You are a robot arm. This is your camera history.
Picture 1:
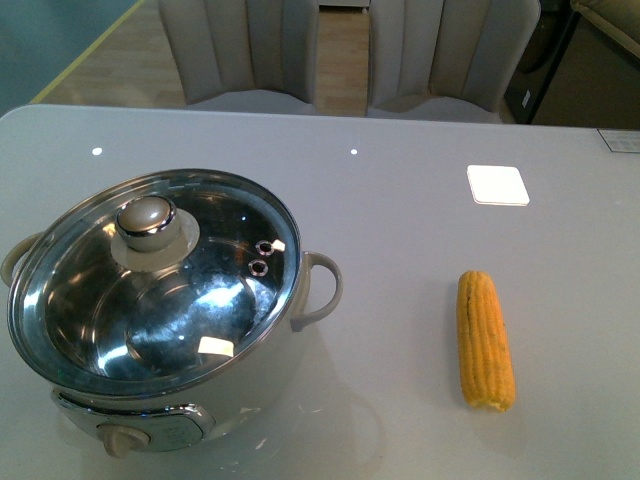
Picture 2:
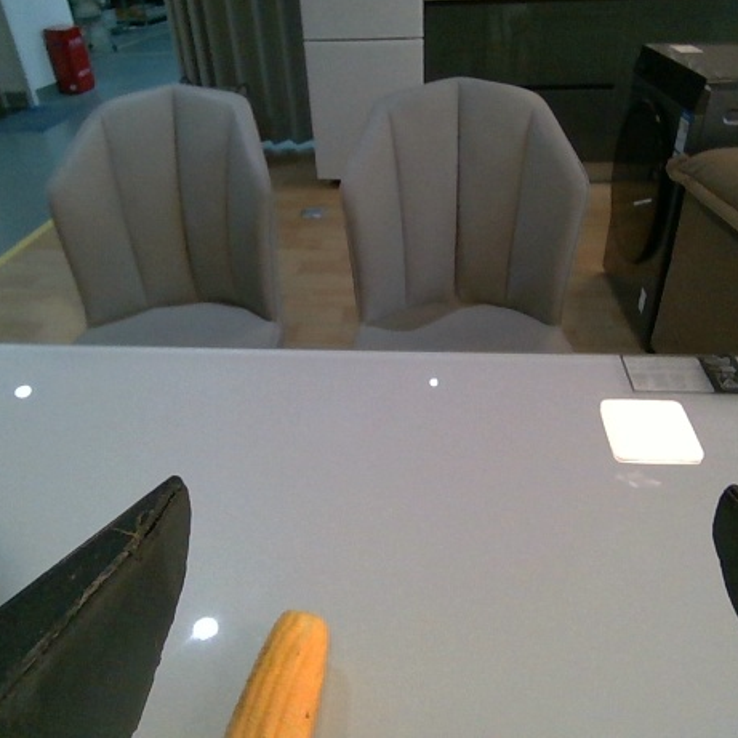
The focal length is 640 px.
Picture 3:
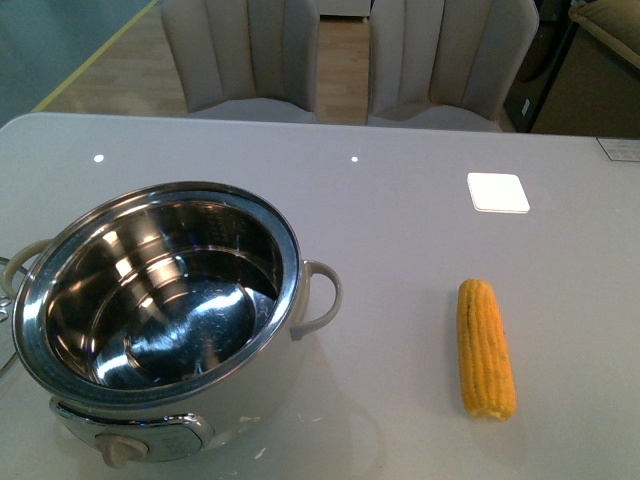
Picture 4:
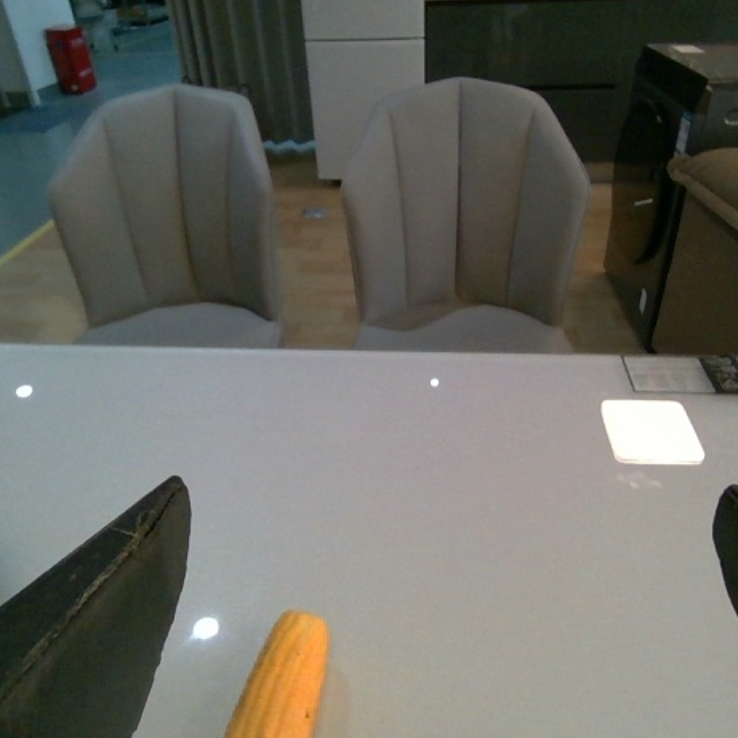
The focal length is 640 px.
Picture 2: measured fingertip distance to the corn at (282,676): 13 inches
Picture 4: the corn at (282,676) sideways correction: 3 inches left
